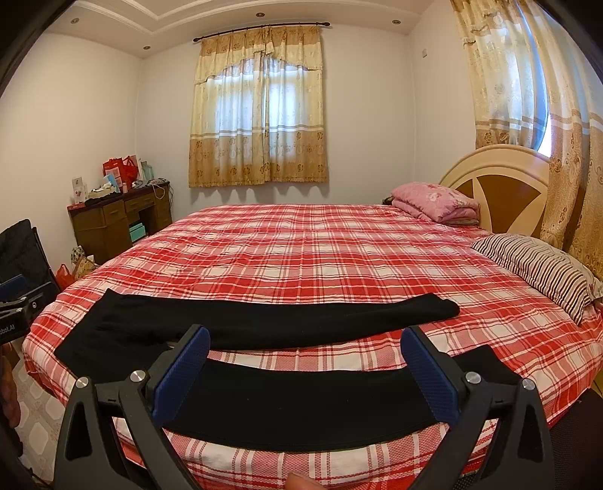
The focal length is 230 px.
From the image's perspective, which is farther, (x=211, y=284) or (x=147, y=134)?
(x=147, y=134)

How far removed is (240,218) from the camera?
125.0cm

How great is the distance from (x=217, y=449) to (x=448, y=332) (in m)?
0.416

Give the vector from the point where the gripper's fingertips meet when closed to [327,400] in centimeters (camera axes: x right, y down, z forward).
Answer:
(3.1, 15.2, 13.7)

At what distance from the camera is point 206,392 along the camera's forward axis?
27.5cm

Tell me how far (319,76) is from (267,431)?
2.657 meters

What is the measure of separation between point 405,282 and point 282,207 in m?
1.071

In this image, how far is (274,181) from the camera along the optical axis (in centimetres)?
236.3

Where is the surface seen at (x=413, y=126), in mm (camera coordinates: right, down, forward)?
(1207, -1452, 2029)

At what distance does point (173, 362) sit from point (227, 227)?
105.3 centimetres

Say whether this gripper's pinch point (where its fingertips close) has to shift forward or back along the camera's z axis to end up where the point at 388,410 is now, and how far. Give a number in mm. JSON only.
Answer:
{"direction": "forward", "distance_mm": 105}

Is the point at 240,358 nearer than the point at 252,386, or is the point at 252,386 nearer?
the point at 252,386

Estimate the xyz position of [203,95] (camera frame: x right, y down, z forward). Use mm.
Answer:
(-1111, -1822, 1924)

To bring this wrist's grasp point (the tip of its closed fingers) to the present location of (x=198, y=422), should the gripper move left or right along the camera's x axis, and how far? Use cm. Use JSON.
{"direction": "left", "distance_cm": 14.2}

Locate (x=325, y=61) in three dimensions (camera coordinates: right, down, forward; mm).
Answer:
(239, -2121, 1803)

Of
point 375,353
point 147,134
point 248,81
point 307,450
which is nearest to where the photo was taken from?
point 307,450

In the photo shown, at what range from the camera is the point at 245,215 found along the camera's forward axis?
1317 millimetres

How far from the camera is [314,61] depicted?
5.778ft

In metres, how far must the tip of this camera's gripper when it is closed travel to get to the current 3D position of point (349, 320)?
0.308

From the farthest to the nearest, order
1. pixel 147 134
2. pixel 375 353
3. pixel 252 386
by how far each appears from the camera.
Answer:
pixel 147 134 → pixel 375 353 → pixel 252 386

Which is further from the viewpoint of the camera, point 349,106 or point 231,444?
point 349,106

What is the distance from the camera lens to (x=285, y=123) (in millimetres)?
2075

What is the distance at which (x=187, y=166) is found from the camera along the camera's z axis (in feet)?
7.493

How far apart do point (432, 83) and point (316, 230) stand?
2.000m

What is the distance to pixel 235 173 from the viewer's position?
2.268 meters

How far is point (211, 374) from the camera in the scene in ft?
1.004

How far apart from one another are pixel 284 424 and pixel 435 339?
28.2 cm
